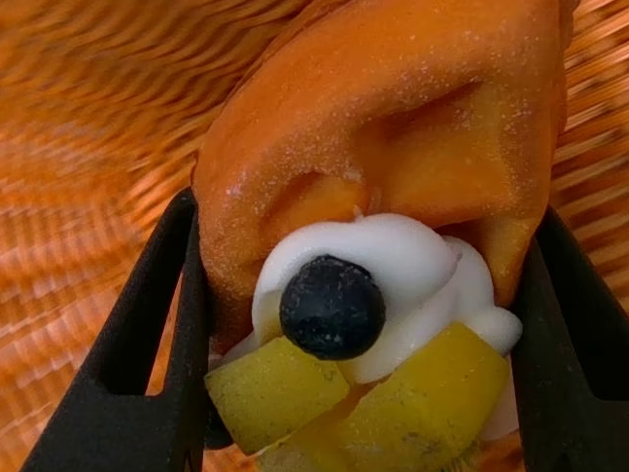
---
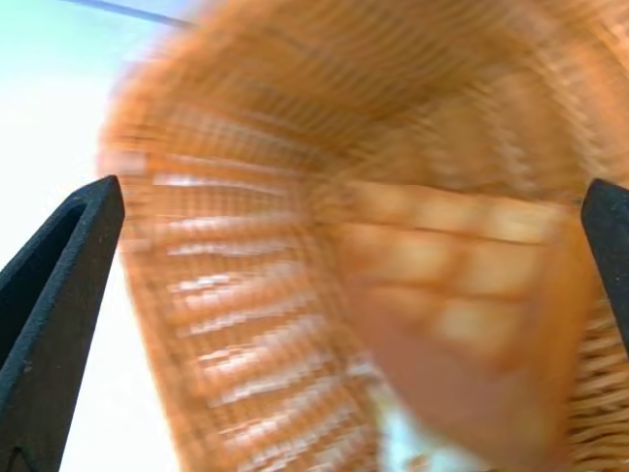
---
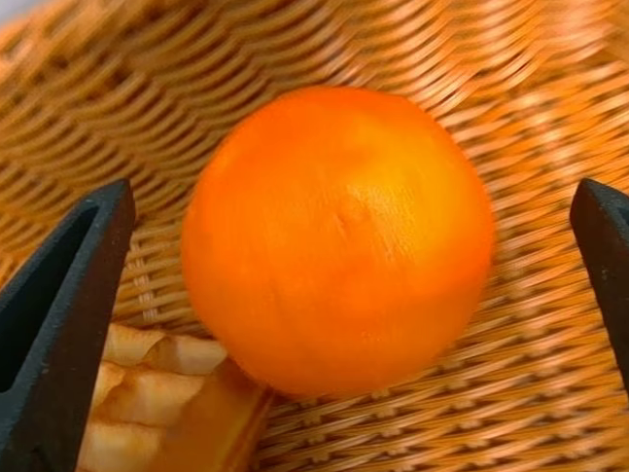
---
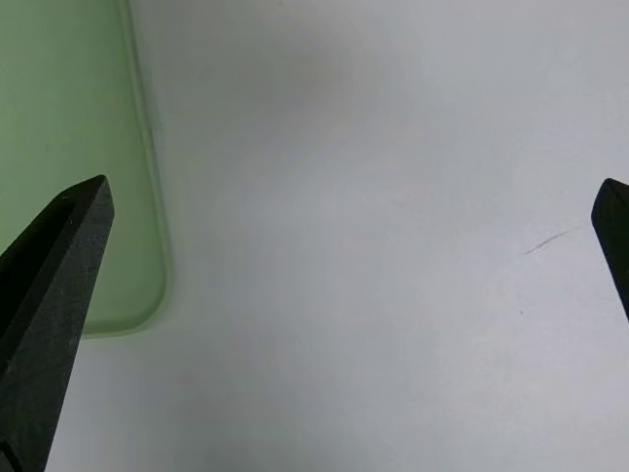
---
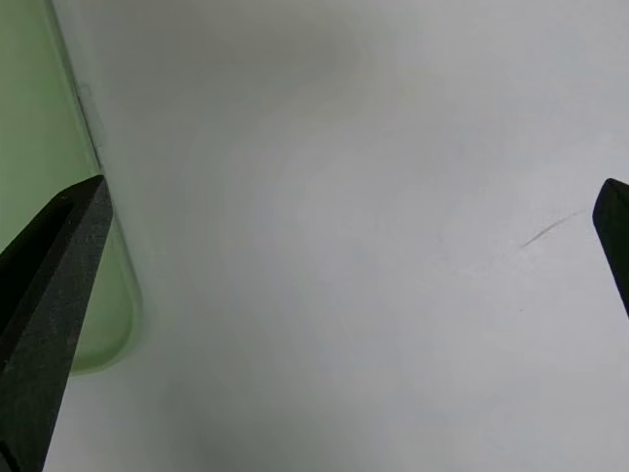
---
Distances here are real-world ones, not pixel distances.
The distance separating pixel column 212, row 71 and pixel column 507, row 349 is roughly 19.6 centimeters.
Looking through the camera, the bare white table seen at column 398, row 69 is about 28.6 centimeters away.
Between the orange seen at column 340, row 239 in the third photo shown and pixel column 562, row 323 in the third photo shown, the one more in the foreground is the orange seen at column 340, row 239 in the third photo shown.
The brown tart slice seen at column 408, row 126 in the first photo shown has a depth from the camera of 9.3 centimeters.
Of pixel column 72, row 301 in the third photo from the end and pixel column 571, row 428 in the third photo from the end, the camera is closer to pixel column 72, row 301 in the third photo from the end.
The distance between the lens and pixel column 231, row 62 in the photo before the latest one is 33.3 centimeters.
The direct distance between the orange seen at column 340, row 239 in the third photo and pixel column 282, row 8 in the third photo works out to 6.2 centimeters.
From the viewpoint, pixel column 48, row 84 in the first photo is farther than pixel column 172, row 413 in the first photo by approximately 7.7 centimeters.
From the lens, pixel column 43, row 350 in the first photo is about 18.4 centimeters away.
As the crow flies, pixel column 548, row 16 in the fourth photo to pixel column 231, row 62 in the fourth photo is 16.2 centimeters.
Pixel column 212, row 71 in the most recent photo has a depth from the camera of 29.4 centimeters.
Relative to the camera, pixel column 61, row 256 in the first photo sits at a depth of 19.9 centimeters.
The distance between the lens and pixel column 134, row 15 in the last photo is 29.1 centimeters.
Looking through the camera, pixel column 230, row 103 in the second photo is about 21.9 centimeters away.
